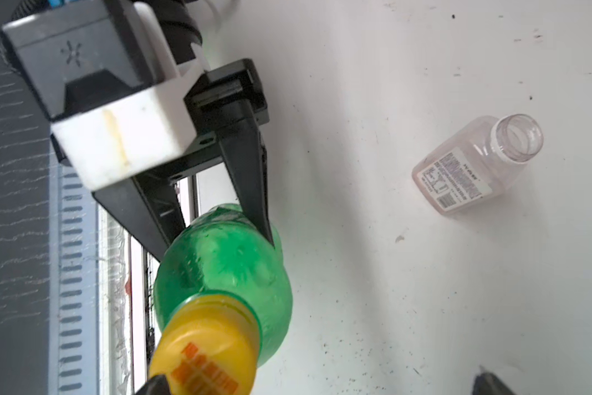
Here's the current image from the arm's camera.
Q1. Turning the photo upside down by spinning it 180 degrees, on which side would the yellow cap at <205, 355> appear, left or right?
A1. right

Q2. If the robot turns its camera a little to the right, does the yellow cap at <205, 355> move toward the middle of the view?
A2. no

